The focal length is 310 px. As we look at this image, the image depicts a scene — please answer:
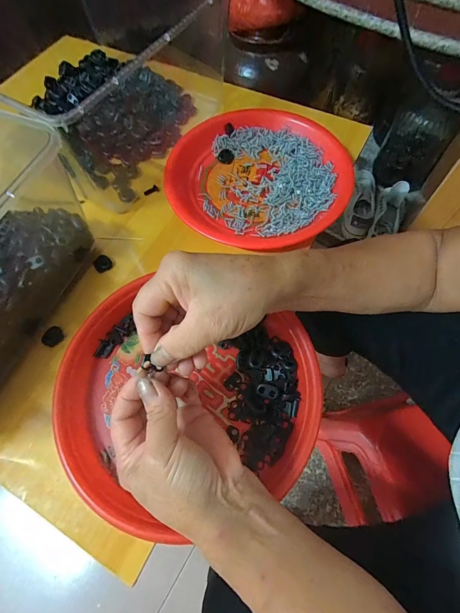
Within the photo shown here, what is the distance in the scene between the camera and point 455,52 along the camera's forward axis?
0.472 metres

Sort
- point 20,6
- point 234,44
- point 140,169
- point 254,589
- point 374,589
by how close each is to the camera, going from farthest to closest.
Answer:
point 234,44 → point 20,6 → point 140,169 → point 374,589 → point 254,589

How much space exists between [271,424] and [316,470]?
1.793 feet

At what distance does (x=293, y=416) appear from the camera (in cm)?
28.6

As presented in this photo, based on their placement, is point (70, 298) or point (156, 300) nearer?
point (156, 300)

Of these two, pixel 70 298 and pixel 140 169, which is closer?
pixel 70 298

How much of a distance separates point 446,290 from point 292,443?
0.200 meters

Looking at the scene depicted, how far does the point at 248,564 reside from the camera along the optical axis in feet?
0.621

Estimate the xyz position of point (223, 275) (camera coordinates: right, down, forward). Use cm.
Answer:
(-0.4, -2.0, 19.5)

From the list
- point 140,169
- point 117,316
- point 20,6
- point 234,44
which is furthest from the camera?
point 234,44

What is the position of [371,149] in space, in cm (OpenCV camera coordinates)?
(51.2, -57.0, 111.8)

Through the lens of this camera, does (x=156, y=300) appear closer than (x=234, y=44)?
Yes

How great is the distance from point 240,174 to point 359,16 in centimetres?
36.9

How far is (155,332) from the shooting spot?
0.704 feet

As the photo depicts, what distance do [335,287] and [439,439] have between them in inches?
13.89

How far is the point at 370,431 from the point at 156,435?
431mm

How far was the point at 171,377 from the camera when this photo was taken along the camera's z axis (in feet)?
0.758

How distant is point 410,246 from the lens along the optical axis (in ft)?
0.946

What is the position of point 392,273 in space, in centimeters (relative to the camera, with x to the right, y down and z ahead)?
(14.4, -2.9, 27.3)

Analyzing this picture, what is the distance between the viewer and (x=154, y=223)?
373mm

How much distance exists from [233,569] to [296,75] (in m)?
1.233

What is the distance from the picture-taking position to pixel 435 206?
0.631m

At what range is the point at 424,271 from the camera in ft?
0.925
